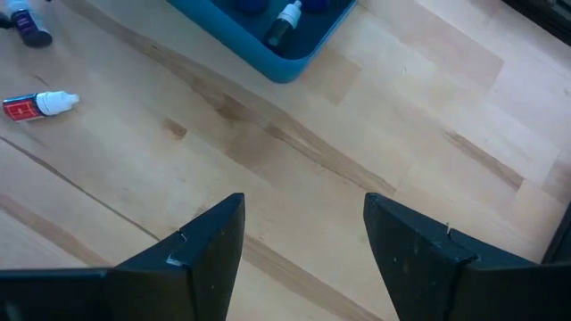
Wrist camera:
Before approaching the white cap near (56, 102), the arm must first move 19cm to the left and 2cm up.
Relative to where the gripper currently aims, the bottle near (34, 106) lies 20cm to the left and 2cm up.
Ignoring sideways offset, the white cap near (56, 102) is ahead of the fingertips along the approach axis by 13cm.
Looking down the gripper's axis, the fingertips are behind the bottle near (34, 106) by 12cm.
